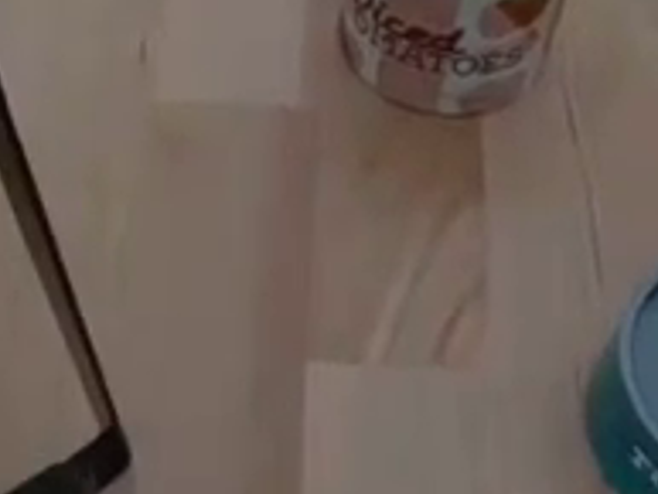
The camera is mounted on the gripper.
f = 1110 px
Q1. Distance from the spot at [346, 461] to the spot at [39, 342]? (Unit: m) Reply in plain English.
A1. Taking depth into account, the spot at [39, 342] and the spot at [346, 461] are 0.082 metres apart.

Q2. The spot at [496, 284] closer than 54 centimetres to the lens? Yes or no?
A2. yes

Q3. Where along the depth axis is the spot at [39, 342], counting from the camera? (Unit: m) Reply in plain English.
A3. The spot at [39, 342] lies at roughly 0.272 metres from the camera.

